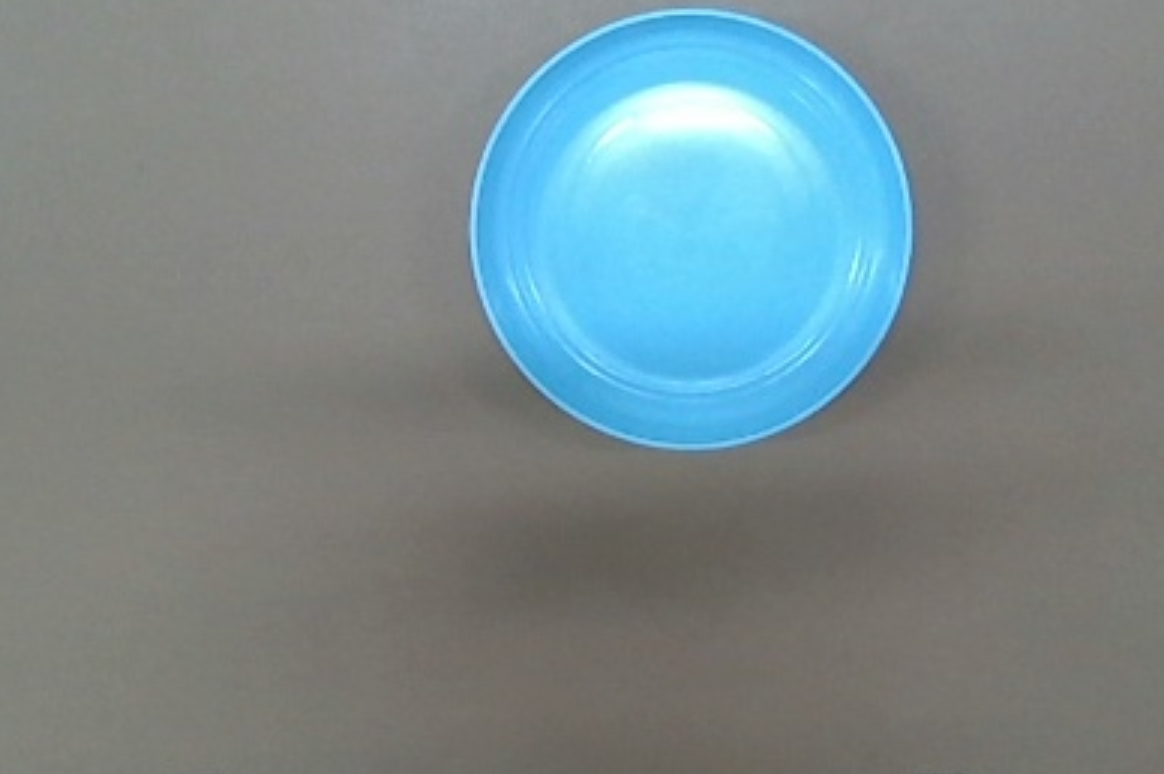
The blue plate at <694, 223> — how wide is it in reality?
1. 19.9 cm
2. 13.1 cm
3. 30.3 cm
1. 19.9 cm
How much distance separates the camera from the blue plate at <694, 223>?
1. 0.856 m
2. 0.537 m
2. 0.537 m
